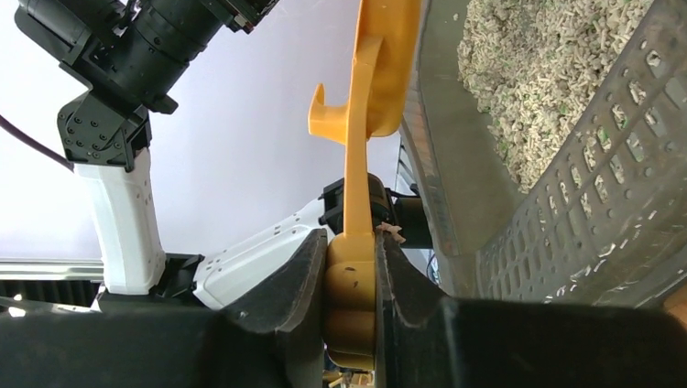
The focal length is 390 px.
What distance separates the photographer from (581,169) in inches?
6.13

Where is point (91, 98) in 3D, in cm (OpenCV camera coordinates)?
(-22.2, -8.4, 34.6)

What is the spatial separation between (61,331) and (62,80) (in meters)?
0.798

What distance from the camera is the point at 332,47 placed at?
26.61 inches

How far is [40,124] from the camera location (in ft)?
2.267

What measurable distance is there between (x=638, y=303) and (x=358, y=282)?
103 millimetres

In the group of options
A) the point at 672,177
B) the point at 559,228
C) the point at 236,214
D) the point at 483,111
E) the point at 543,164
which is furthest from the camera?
the point at 236,214

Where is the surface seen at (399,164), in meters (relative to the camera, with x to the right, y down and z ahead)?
(0.111, -0.058, 0.771)

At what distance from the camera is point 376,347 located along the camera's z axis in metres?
0.106

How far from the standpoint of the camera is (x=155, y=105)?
1.220ft

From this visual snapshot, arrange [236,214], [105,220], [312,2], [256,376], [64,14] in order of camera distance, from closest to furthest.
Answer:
[256,376]
[64,14]
[105,220]
[312,2]
[236,214]

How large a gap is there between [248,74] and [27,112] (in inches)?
15.20

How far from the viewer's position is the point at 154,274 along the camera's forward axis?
47.4cm

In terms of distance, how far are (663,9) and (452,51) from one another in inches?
12.27

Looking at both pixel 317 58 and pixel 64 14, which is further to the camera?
pixel 317 58

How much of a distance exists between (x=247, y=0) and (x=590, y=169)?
275 mm

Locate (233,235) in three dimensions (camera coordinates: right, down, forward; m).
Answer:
(-0.227, 0.086, 0.813)

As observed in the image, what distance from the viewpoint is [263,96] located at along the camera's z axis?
699mm

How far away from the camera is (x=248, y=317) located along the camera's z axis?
0.073 m

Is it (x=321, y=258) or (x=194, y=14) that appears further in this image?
(x=194, y=14)

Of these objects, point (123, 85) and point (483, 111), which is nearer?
point (123, 85)

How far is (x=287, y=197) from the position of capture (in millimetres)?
785

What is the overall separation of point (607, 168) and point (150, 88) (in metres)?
0.356
